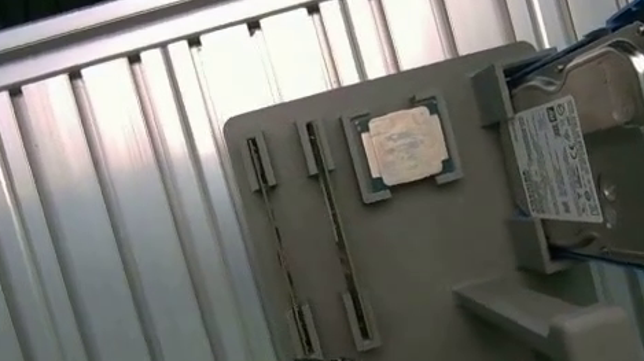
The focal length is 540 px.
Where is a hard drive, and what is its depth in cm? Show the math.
Position in the image: (617, 164)
Opposite edges: (593, 36), (635, 264)
Apparent size = √((635 − 593)² + (264 − 36)²) = 232 px
Real size ≈ 10.2 cm
Distance = focal length × real size / apparent size = 540 × 10.2 / 232 = 23.7 cm
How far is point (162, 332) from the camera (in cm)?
34.9
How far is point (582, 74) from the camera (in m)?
0.237
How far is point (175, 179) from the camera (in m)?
0.349
